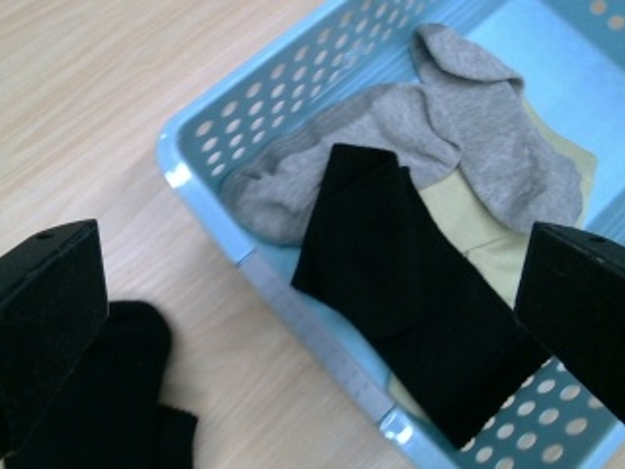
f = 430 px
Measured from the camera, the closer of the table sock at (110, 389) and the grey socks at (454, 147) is the table sock.
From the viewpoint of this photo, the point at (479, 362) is 9.0 inches away.
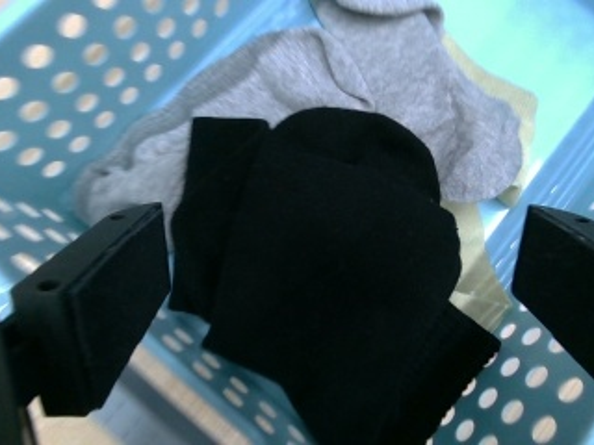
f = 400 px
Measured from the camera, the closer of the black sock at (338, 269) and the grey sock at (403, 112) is the black sock.
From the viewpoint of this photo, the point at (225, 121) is 6.4 inches away.
